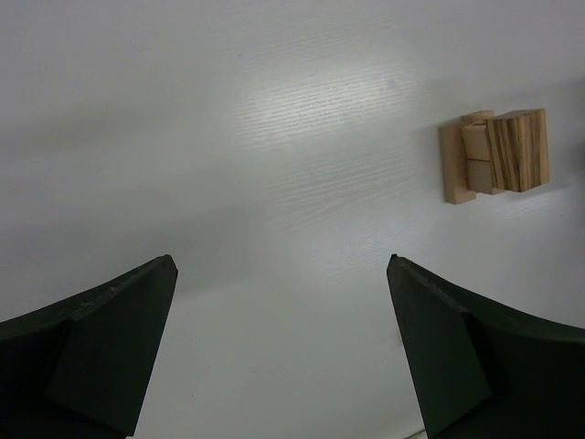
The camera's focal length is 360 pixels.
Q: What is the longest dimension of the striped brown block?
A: about 0.062m
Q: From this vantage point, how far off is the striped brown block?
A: about 0.269m
